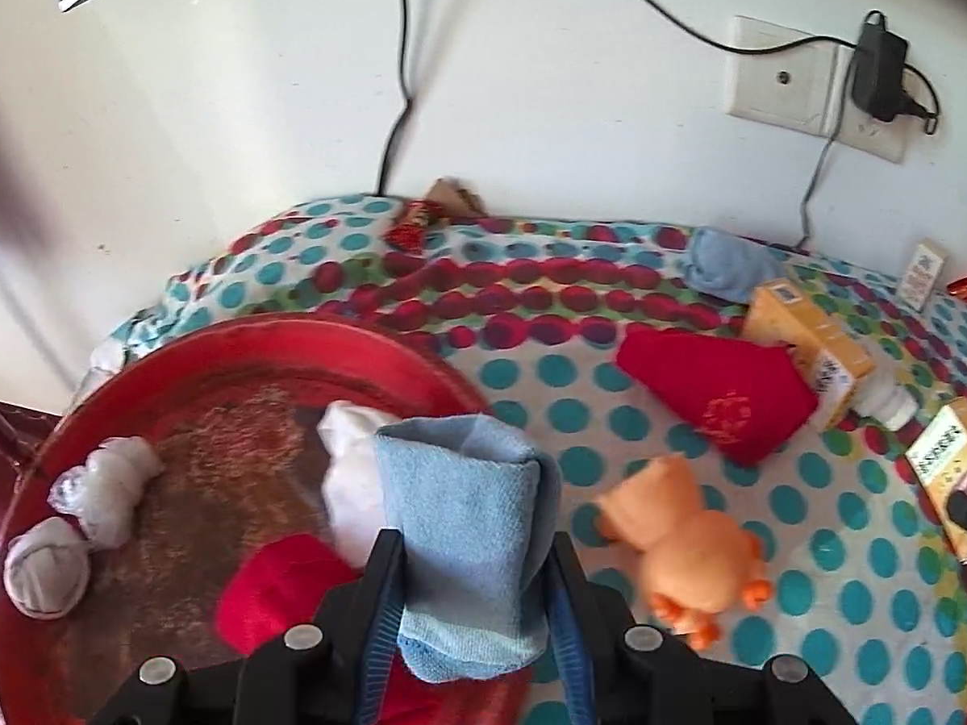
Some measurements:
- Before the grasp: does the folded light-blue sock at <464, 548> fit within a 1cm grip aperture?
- no
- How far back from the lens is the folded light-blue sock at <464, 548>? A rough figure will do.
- ~10cm
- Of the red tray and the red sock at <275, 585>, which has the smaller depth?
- the red sock
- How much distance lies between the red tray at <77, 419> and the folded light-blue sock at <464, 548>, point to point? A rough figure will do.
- ~31cm
